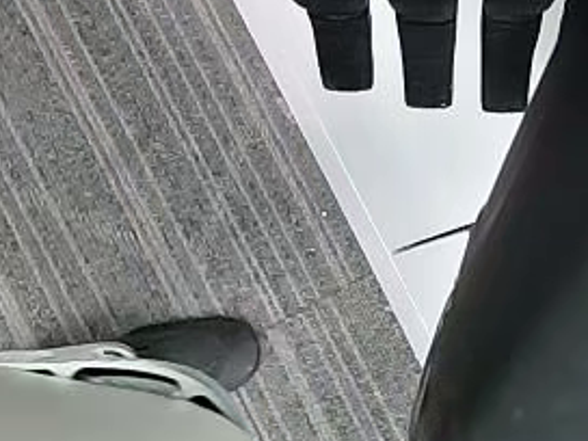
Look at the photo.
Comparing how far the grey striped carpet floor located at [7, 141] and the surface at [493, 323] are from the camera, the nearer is the surface at [493, 323].
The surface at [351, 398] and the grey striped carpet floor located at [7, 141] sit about 386 mm from each other.
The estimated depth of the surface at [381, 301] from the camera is 654 mm.
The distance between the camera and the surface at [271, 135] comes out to 660 mm.
